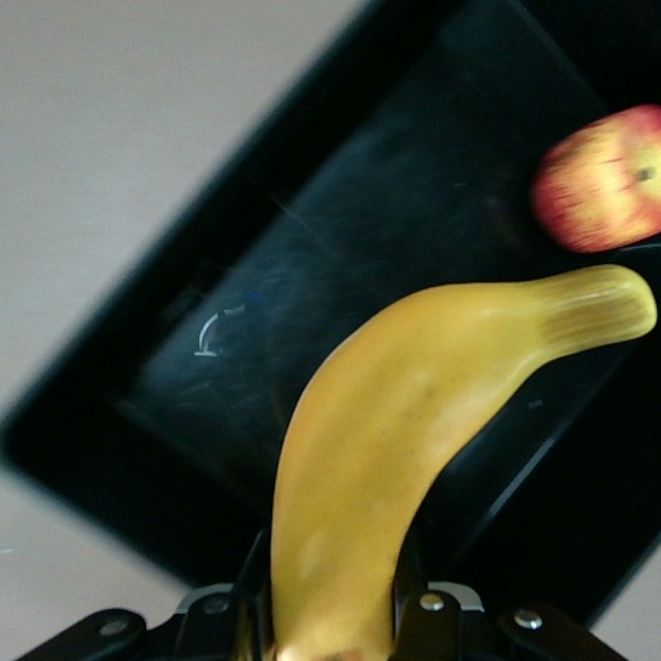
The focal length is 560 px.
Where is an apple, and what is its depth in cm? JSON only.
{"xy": [621, 175], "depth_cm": 25.7}
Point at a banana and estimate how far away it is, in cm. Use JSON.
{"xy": [399, 459], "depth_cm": 12.3}
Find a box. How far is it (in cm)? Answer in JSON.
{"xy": [99, 430], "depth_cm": 25.6}
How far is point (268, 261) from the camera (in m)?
0.291
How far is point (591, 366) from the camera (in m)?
0.343
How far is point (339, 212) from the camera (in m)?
0.296
